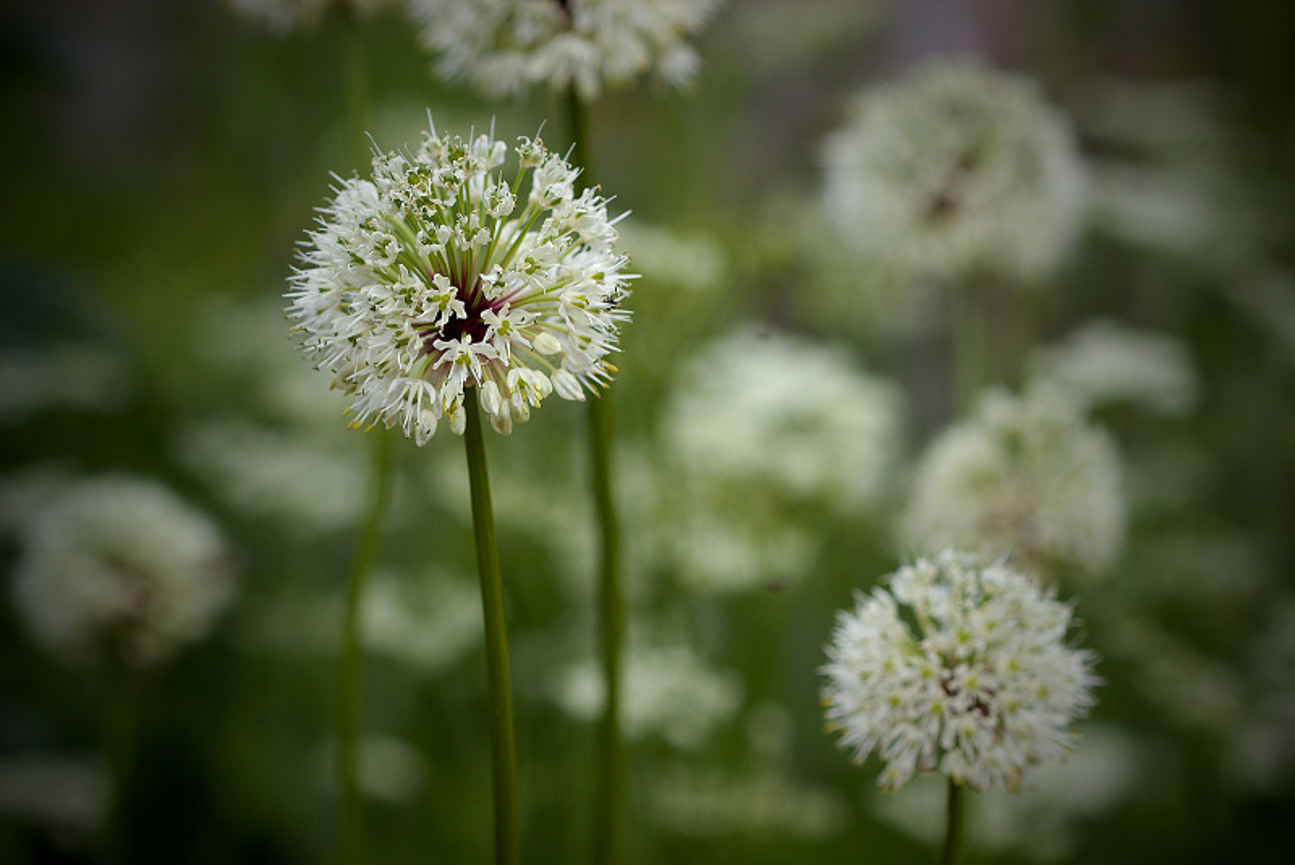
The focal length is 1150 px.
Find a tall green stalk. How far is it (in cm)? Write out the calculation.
Location: (968, 342)
Edges: (965, 413), (968, 279)
Size in pixels = √((968 - 965)² + (413 - 279)²) = 134 px
Actual size ≈ 2.9 cm
Depth = focal length · actual size / size in pixels = 1150 · 2.9 / 134 = 24.9 cm
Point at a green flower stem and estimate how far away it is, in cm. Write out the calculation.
Location: (355, 88)
Edges: (348, 7), (358, 167)
Size in pixels = √((358 - 348)² + (167 - 7)²) = 160 px
Actual size ≈ 2.9 cm
Depth = focal length · actual size / size in pixels = 1150 · 2.9 / 160 = 20.8 cm
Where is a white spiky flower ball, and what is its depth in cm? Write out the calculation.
Location: (460, 287)
Edges: (288, 313), (625, 261)
Size in pixels = √((625 - 288)² + (313 - 261)²) = 341 px
Actual size ≈ 4.1 cm
Depth = focal length · actual size / size in pixels = 1150 · 4.1 / 341 = 13.8 cm
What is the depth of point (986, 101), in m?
0.240
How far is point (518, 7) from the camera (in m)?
0.177
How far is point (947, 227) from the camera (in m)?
0.239
